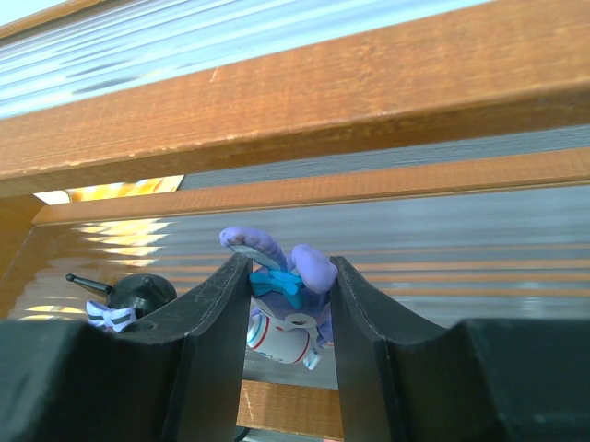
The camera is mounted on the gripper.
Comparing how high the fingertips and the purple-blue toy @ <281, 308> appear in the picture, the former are higher.
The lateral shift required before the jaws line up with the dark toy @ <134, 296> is 7.4 cm left.
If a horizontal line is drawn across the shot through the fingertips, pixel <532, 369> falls below it.
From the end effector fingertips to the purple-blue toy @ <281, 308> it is 2.0 cm.
